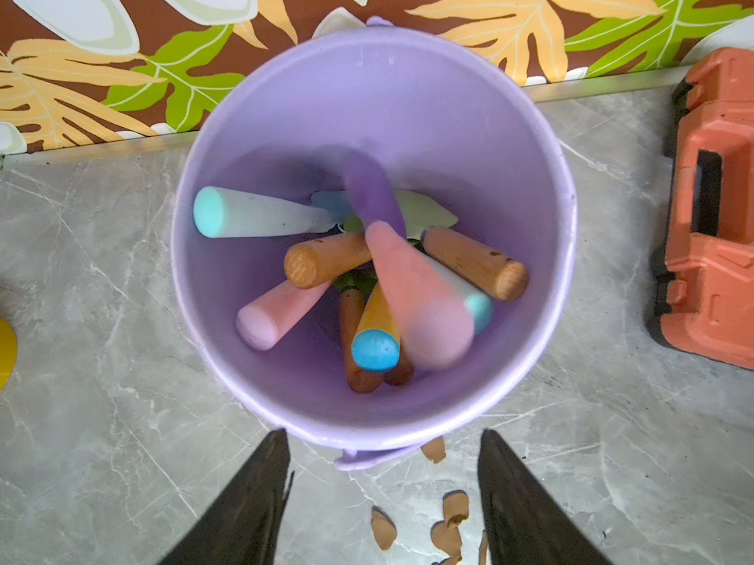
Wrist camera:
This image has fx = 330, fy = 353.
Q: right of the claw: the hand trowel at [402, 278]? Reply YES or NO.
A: YES
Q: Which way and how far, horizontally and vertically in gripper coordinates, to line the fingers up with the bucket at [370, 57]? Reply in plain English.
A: In the tool frame, pointing the fingers straight at the bucket at [370, 57] calls for a shift of 0.6 cm to the left and 10.1 cm up.
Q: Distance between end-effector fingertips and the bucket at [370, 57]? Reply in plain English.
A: The bucket at [370, 57] sits 19.4 cm from the gripper's fingertips.
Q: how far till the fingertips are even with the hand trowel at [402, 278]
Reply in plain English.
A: Counting only the direction the gripper points, the hand trowel at [402, 278] is ahead of the jaw tips by 8.6 cm.
